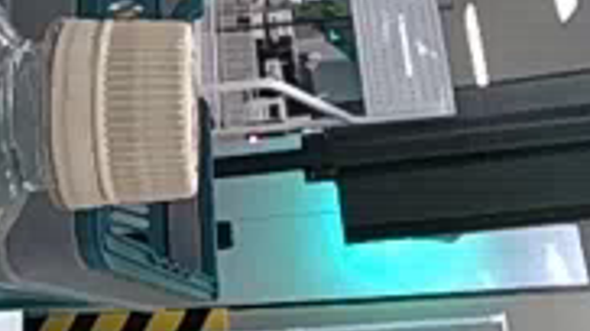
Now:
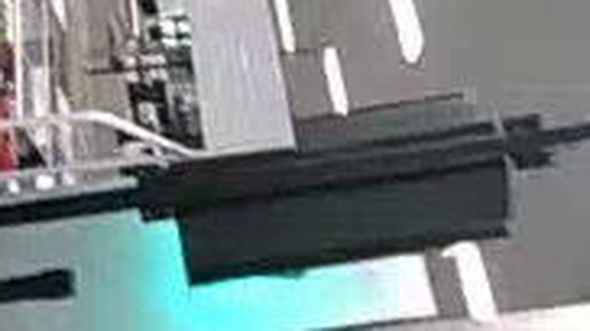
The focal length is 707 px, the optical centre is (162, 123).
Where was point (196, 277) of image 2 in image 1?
[352, 236]
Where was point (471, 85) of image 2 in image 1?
out of view
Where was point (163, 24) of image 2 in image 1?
out of view
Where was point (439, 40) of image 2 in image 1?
out of view
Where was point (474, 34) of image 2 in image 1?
out of view
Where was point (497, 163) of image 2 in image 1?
out of view
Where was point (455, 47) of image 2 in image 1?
out of view
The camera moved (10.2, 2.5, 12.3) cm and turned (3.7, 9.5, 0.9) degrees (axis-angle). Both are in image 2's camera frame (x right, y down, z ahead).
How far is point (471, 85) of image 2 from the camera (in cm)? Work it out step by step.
Same point in image 1: out of view, so can't triangulate
Estimated depth ≈ 379.4 cm
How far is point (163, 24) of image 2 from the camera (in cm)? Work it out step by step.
Same point in image 1: out of view, so can't triangulate
Estimated depth ≈ 902.2 cm
